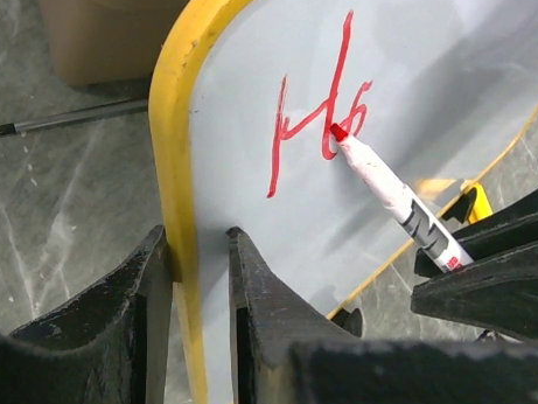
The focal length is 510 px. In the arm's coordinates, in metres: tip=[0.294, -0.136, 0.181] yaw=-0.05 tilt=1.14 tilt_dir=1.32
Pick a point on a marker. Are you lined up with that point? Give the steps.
Marker: at (412, 214)
Spot straight below the gripper: (99, 264)
Gap right in the picture ≈ 0.063 m
Gap up in the picture ≈ 0.010 m
Picture right, in the arm's axes = (cos(yaw), sin(yaw)) = (cos(-0.05), sin(-0.05)) = (0.999, -0.050)
Picture up, in the arm's axes = (-sin(yaw), cos(yaw)) = (0.050, 0.999)
Move = gap right × picture right + gap up × picture up = 0.063 × (0.999, -0.050) + 0.010 × (0.050, 0.999) = (0.063, 0.007) m
Target = tip + move = (0.294, -0.136) + (0.063, 0.007) = (0.357, -0.129) m
Distance to move = √(0.063² + 0.007²) = 0.063 m
Lined up (within 0.02 m)? 0.063 ≥ 0.02, so no
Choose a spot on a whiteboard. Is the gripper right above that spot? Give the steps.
Whiteboard: at (412, 41)
Spot straight below the gripper: (99, 264)
Gap right in the picture ≈ 0.048 m
Gap up in the picture ≈ 0.056 m
Picture right, in the arm's axes = (cos(yaw), sin(yaw)) = (cos(-0.05), sin(-0.05)) = (0.999, -0.050)
Picture up, in the arm's axes = (-sin(yaw), cos(yaw)) = (0.050, 0.999)
Move = gap right × picture right + gap up × picture up = 0.048 × (0.999, -0.050) + 0.056 × (0.050, 0.999) = (0.051, 0.054) m
Target = tip + move = (0.294, -0.136) + (0.051, 0.054) = (0.345, -0.082) m
Distance to move = √(0.051² + 0.054²) = 0.074 m
Lined up (within 0.02 m)? 0.074 ≥ 0.02, so no
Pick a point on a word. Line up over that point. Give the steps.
Word: at (285, 132)
Spot straight below the gripper: (99, 264)
Gap right in the picture ≈ 0.009 m
Gap up in the picture ≈ 0.025 m
Picture right, in the arm's axes = (cos(yaw), sin(yaw)) = (cos(-0.05), sin(-0.05)) = (0.999, -0.050)
Picture up, in the arm's axes = (-sin(yaw), cos(yaw)) = (0.050, 0.999)
Move = gap right × picture right + gap up × picture up = 0.009 × (0.999, -0.050) + 0.025 × (0.050, 0.999) = (0.010, 0.025) m
Target = tip + move = (0.294, -0.136) + (0.010, 0.025) = (0.304, -0.111) m
Distance to move = √(0.010² + 0.025²) = 0.027 m
Lined up before moving (within 0.02 m)? 0.027 ≥ 0.02, so no
